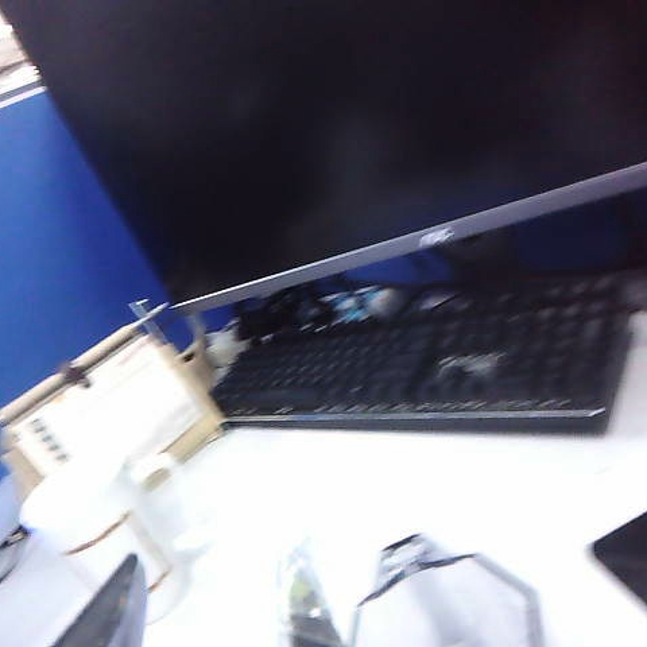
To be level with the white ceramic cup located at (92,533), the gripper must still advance 23.2 centimeters.
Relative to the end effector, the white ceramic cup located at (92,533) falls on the left.
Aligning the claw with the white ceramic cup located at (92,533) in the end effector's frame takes 12.2 centimeters to the left and 27.8 centimeters down.
